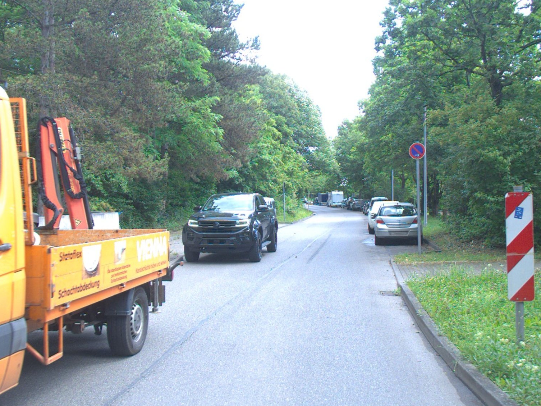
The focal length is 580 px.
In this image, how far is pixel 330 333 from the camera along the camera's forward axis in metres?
6.89

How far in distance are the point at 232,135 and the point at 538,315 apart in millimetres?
24418

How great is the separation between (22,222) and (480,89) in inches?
574

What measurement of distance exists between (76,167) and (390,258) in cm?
1005

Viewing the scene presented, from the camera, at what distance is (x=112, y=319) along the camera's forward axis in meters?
6.37

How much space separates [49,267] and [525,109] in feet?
51.3

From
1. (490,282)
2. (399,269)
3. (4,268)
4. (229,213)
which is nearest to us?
(4,268)

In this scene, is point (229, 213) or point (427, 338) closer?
point (427, 338)

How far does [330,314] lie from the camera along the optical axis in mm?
8058

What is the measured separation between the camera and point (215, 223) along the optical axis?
50.0 feet

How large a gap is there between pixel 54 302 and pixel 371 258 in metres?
12.5

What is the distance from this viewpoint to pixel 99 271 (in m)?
4.73

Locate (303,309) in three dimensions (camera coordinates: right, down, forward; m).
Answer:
(0.48, 1.48, 8.46)

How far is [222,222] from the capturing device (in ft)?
49.3

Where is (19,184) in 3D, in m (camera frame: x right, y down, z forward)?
(-1.70, -0.12, 3.94)

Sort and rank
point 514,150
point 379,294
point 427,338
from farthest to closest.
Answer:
point 514,150
point 379,294
point 427,338

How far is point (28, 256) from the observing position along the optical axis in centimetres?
389

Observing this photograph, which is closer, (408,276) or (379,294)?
(379,294)

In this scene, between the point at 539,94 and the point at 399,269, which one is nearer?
the point at 399,269

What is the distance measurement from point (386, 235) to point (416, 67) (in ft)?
19.1

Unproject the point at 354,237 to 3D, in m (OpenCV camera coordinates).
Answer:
(3.67, 1.44, 25.15)

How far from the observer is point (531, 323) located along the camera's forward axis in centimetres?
579

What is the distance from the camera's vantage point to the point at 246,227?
15313mm
